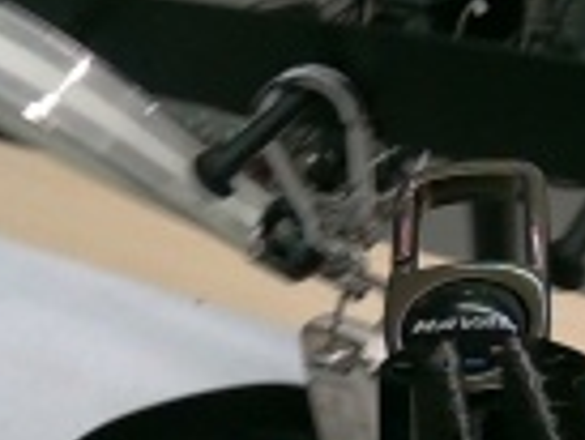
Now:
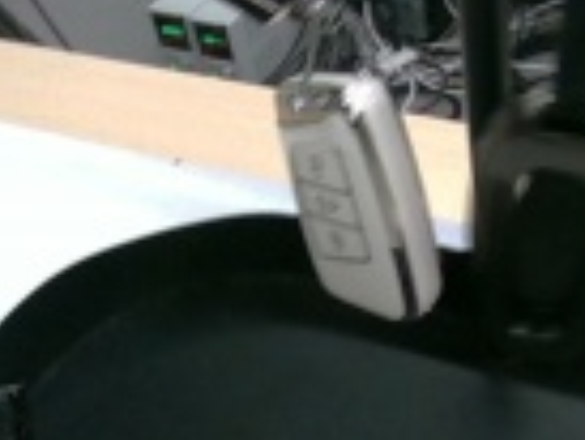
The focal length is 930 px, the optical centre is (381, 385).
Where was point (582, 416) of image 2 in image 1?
out of view
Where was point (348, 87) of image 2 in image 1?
[368, 343]
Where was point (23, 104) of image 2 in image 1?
[52, 223]
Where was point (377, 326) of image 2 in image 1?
out of view
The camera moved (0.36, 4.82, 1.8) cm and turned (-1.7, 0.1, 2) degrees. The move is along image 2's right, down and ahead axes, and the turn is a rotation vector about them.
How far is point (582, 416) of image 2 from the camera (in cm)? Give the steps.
Match in image 1: out of view, so can't triangulate
Depth by eye ≈ 28.5 cm
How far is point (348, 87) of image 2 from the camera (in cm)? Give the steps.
Match in image 1: (368, 343)
Lens distortion: small
Corrected for the turn = (368, 343) rotated by (1.7, -0.1, -2) degrees = (364, 316)
Shift in y = 316 - 87 = 229 px
Pixels from centre = 316 - 385 = -69 px
Depth = (focal length * move down - pixels from centre * move ahead) / shift = (930 * 4.82 - (-69) * 1.8) / 229 = (4482.6 - (-124.2)) / 229 = 4606.8 / 229 = 20.1 cm
